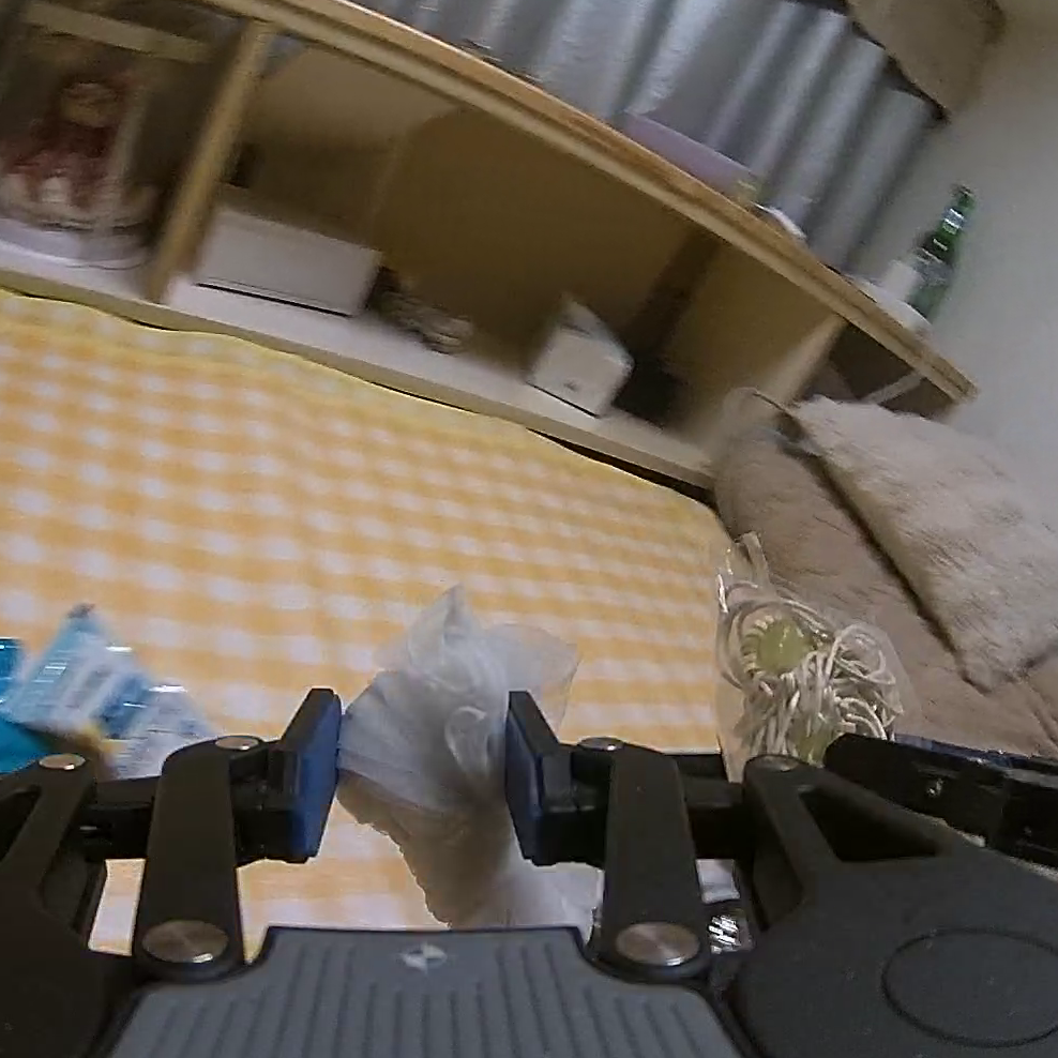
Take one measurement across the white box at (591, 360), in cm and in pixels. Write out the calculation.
Real span ≈ 10.1 cm
Edge pixels: (545, 339), (625, 377)
Apparent span = √((625 - 545)² + (377 - 339)²) = 89 px
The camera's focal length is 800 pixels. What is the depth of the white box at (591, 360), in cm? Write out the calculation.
Distance = focal length × real span / apparent span = 800 × 10.1 / 89 = 90.8 cm
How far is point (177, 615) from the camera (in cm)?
41.8
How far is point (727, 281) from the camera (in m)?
1.00
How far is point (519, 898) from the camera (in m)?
0.14
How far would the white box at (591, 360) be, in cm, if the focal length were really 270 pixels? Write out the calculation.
Distance = focal length × real span / apparent span = 270 × 10.1 / 89 = 30.6 cm
